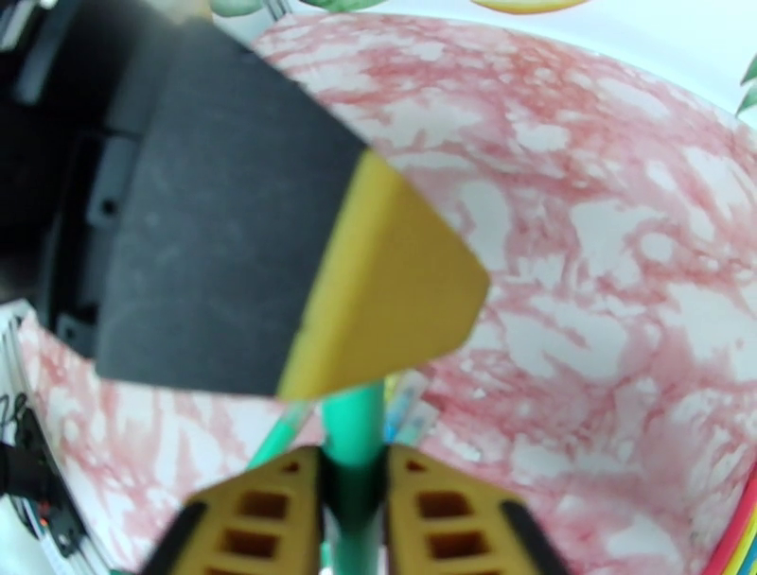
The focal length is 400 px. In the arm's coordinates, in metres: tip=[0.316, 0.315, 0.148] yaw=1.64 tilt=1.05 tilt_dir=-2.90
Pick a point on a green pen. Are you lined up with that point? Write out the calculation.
Green pen: pixel (353, 421)
Where the gripper would land if lowered straight down: (367, 468)
Offset right in the picture ≈ 0.003 m
Offset up in the picture ≈ 0.010 m
Picture right, in the arm's axes = (cos(yaw), sin(yaw)) = (cos(1.64), sin(1.64)) = (-0.069, 0.998)
Picture up, in the arm's axes = (-sin(yaw), cos(yaw)) = (-0.998, -0.069)
Move = offset right × picture right + offset up × picture up = 0.003 × (-0.069, 0.998) + 0.010 × (-0.998, -0.069) = (-0.010, 0.002) m
Target = tip + move = (0.316, 0.315) + (-0.010, 0.002) = (0.306, 0.317) m
Distance to move = √((-0.010)² + 0.002²) = 0.010 m
Lined up (within 0.02 m)? 0.010 < 0.02, so yes
